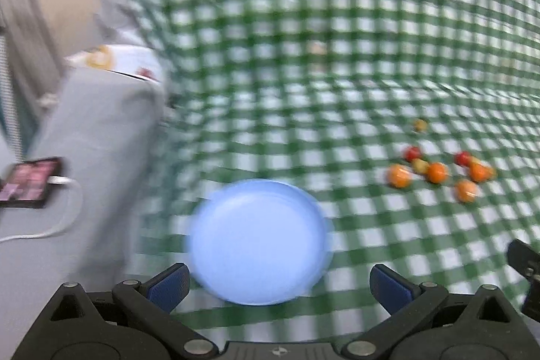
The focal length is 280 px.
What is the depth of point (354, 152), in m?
0.50
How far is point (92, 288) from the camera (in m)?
0.28
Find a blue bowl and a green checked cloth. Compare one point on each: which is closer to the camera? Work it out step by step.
Blue bowl: at (258, 241), depth ≈ 39.5 cm
Green checked cloth: at (327, 62), depth ≈ 61.3 cm
Compare the depths: 39.5 < 61.3
Answer: blue bowl
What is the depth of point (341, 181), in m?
0.46
